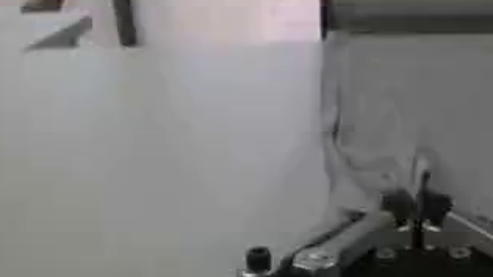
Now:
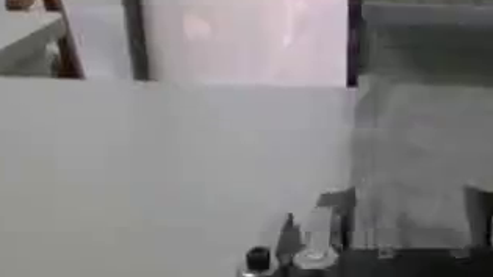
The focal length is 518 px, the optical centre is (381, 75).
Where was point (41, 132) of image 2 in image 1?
[103, 74]
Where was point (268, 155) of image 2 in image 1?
[265, 77]
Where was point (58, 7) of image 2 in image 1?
hidden
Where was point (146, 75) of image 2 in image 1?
hidden
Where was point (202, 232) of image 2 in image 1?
[228, 110]
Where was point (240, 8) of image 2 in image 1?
[223, 20]
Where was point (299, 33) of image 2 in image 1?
[278, 40]
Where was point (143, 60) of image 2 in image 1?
hidden
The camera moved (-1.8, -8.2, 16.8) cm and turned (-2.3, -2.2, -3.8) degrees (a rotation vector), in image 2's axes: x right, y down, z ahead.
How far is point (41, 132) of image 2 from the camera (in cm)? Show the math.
In image 1: (103, 74)
Lens distortion: small
With the camera's turn undone = (103, 74) rotated by (2.3, 2.2, 3.8) degrees = (129, 36)
Disparity in y = 36 - 132 = -96 px
Pixels from centre = 36 - 75 = -39 px
Depth = (focal length * move down - pixels from centre * move ahead) / disparity = (518 * (-8.2) - (-39) * 16.8) / (-96) = (-4247.6 - (-655.2)) / (-96) = -3592.4 / (-96) = 37.4 cm
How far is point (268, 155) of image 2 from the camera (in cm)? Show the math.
In image 1: (265, 77)
Lens distortion: small
With the camera's turn undone = (265, 77) rotated by (2.3, 2.2, 3.8) degrees = (286, 49)
Disparity in y = 49 - 155 = -106 px
Pixels from centre = 49 - 75 = -26 px
Depth = (focal length * move down - pixels from centre * move ahead) / disparity = (518 * (-8.2) - (-26) * 16.8) / (-106) = (-4247.6 - (-436.8)) / (-106) = -3810.8 / (-106) = 36.0 cm
